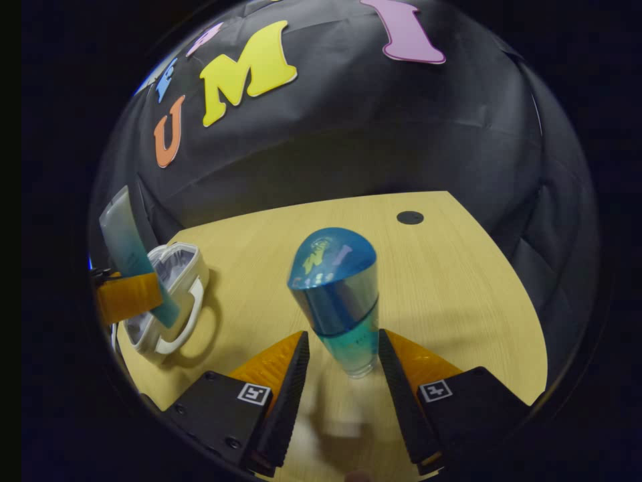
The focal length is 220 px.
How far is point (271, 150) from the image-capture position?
0.596 meters

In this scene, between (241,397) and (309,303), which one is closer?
(241,397)

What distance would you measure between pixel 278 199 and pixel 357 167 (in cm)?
27.1

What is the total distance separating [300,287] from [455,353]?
0.720 ft

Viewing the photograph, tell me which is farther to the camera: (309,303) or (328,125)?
(328,125)

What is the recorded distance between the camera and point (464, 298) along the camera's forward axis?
0.804ft

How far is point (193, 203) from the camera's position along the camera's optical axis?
0.710m

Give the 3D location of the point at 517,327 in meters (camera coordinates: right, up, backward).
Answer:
(0.249, -0.118, -0.173)

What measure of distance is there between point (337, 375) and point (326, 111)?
643mm

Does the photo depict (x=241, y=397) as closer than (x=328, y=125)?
Yes

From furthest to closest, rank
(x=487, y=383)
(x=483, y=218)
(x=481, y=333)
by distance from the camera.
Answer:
(x=483, y=218), (x=481, y=333), (x=487, y=383)

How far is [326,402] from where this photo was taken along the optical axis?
16.5 cm

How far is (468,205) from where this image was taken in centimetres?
59.6

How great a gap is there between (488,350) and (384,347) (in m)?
0.174

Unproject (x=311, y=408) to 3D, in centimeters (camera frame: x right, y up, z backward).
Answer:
(-1.4, -19.0, -16.0)

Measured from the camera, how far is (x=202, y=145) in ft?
1.970

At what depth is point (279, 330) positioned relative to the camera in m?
0.268

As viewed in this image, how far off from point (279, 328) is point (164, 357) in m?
0.222

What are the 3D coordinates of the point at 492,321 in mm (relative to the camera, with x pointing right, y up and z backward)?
(218, -111, -199)

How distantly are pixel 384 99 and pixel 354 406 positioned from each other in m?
0.706

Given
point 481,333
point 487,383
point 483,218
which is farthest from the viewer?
point 483,218

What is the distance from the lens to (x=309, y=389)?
18.1 centimetres

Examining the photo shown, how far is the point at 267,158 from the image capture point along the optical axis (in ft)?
2.012
